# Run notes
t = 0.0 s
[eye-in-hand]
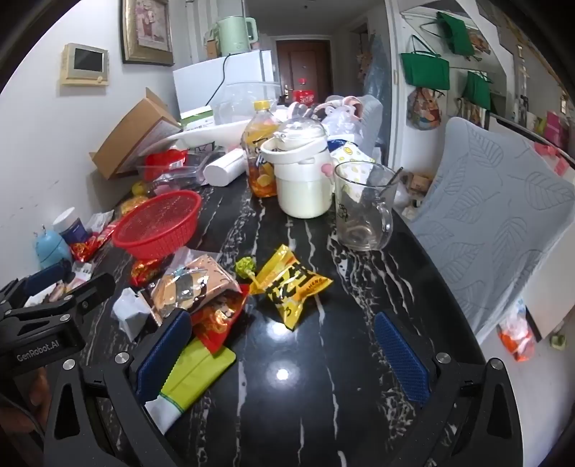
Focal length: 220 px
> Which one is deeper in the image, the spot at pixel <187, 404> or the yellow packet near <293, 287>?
The yellow packet near <293, 287>.
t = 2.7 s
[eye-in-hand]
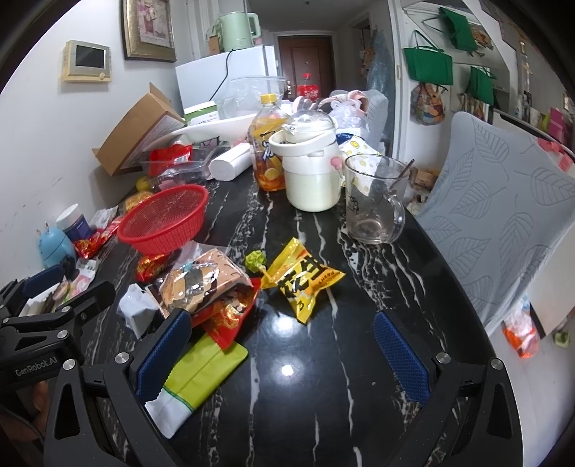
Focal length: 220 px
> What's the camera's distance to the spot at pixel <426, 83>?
121.0 centimeters.
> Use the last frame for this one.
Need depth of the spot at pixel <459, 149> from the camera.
41.2 centimeters.
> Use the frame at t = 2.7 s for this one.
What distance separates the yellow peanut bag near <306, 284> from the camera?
22.8 centimeters.
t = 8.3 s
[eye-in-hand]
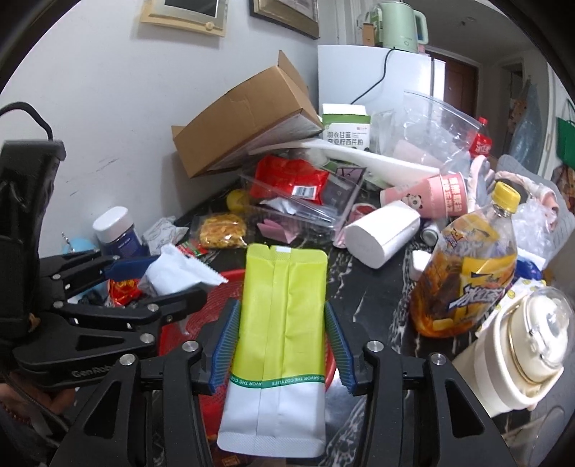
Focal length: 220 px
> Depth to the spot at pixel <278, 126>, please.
30.9 centimeters.
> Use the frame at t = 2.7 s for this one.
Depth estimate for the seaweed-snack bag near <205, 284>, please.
21.3 centimeters.
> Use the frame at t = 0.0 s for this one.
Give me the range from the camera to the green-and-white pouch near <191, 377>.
17.7 centimeters.
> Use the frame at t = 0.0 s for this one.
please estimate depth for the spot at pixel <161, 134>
53.1 centimeters.
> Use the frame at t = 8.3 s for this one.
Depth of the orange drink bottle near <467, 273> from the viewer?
14.7 centimeters.
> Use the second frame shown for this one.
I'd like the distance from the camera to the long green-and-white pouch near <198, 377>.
17.4 centimeters.
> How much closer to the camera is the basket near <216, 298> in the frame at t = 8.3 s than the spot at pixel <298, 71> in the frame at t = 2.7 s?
266.9 centimeters.
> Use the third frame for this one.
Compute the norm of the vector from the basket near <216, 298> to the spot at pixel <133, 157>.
32.0 centimeters.
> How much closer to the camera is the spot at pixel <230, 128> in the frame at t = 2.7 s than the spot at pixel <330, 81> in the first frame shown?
239.1 centimeters.
